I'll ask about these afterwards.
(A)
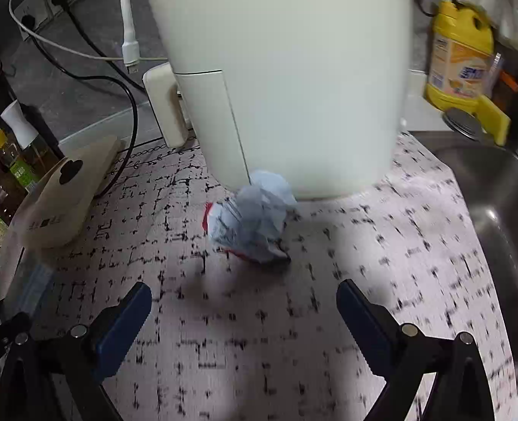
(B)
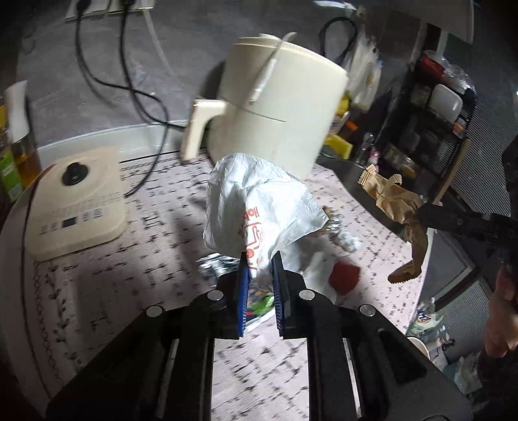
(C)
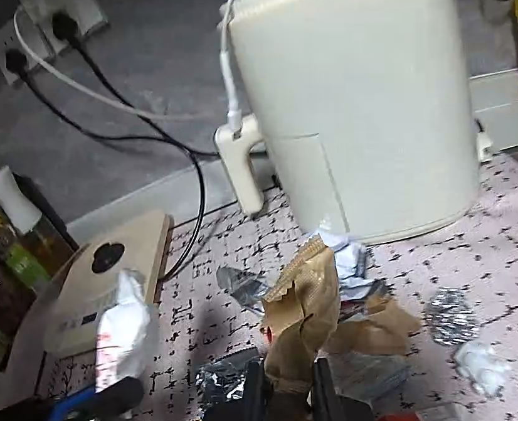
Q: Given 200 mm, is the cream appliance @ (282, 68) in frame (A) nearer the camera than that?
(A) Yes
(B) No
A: A
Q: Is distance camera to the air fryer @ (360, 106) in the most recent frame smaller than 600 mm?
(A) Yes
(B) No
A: A
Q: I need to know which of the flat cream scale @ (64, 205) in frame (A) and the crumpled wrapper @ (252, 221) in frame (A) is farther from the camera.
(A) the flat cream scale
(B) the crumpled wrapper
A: A
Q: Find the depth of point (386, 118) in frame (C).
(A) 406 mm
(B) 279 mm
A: B
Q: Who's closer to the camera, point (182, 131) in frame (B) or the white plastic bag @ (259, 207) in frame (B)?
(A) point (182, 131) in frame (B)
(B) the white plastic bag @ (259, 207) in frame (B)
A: B
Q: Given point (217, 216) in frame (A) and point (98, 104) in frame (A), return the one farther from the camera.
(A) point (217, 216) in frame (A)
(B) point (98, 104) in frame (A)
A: B
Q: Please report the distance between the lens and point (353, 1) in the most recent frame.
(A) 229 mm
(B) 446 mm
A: A
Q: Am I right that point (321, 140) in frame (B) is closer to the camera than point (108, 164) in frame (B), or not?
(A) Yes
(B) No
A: B
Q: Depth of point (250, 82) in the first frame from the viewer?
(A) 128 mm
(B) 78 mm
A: A
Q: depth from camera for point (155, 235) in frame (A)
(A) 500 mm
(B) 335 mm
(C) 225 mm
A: C
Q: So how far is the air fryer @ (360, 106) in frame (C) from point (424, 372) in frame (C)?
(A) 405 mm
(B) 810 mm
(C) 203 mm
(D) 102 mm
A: C
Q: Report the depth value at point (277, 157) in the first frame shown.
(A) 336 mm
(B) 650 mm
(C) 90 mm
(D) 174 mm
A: D
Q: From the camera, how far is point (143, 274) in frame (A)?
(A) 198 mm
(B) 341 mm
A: A
